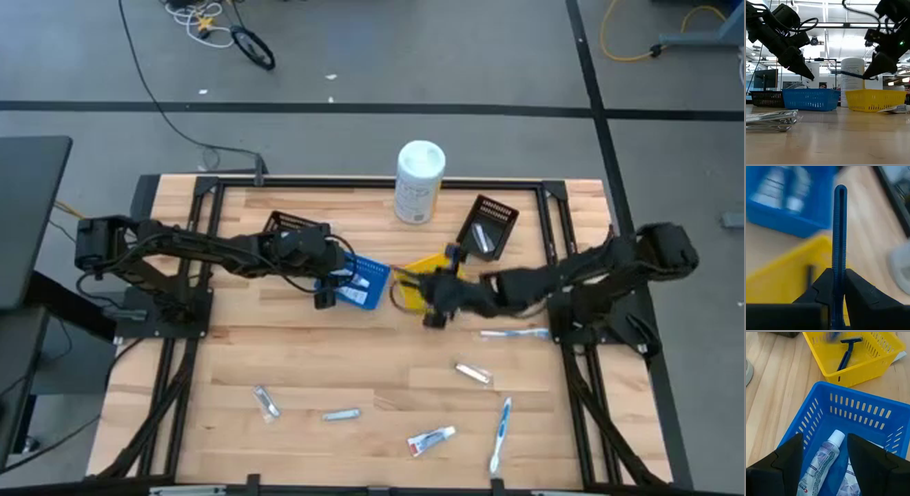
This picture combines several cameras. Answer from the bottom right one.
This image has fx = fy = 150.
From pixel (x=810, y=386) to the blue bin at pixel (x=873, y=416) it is 122 mm.
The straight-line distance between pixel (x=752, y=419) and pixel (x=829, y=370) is 159 mm.
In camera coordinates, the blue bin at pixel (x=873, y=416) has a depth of 188 mm.
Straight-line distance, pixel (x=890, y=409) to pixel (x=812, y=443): 107 mm.
